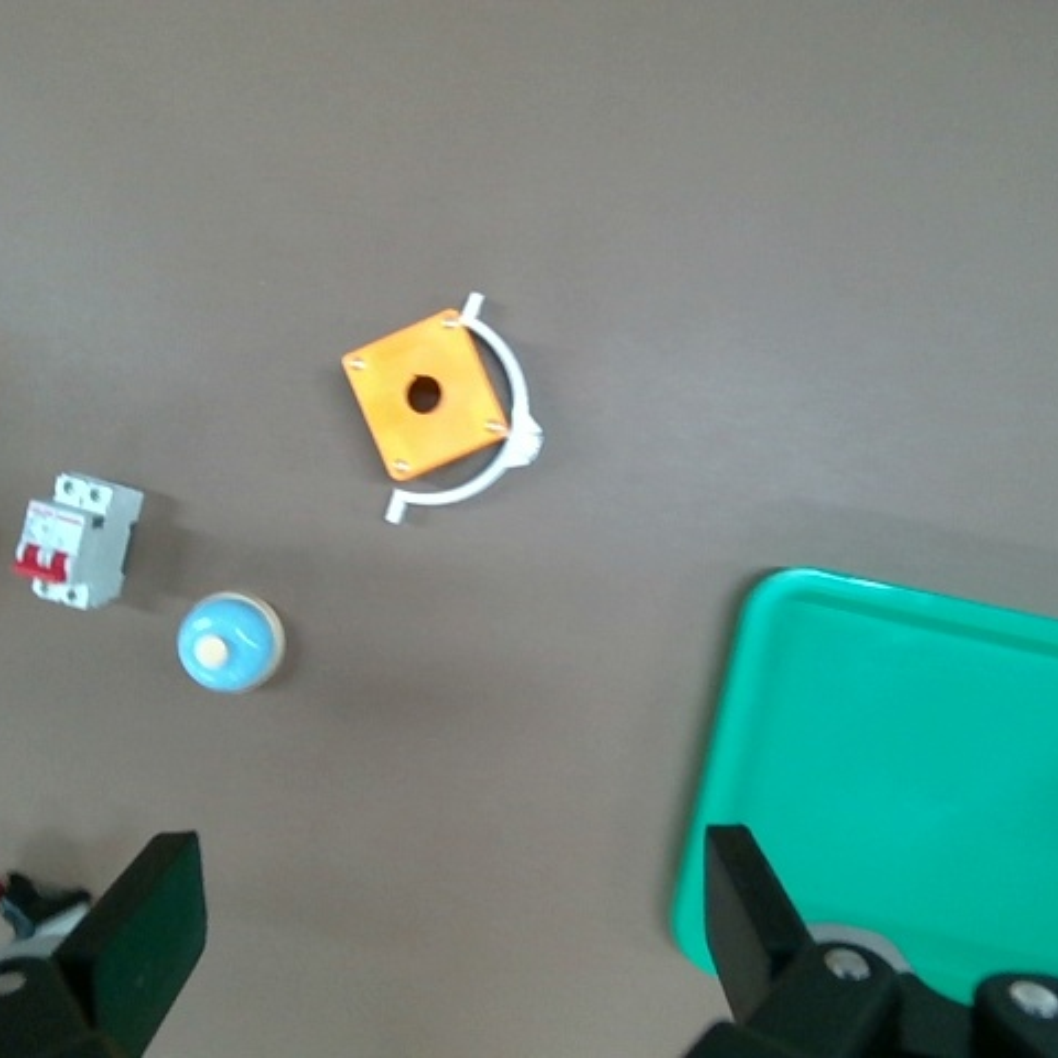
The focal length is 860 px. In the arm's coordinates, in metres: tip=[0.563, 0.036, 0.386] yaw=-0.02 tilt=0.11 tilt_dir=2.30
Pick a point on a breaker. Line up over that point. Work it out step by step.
Breaker: pixel (76, 538)
Going straight down, the gripper lands at: (531, 600)
Error right in the picture ≈ -0.267 m
Error up in the picture ≈ 0.046 m
Picture right, in the arm's axes = (cos(yaw), sin(yaw)) = (cos(-0.02), sin(-0.02)) = (1.000, -0.020)
Picture up, in the arm's axes = (-sin(yaw), cos(yaw)) = (0.020, 1.000)
Move = error right * picture right + error up * picture up = -0.267 * (1.000, -0.020) + 0.046 * (0.020, 1.000) = (-0.266, 0.051) m
Goal = tip + move = (0.563, 0.036) + (-0.266, 0.051) = (0.297, 0.087) m
Length of the move = sqrt((-0.266)^2 + 0.051^2) = 0.271 m
Already lined up (within 0.02 m)? 0.271 >= 0.02, so no
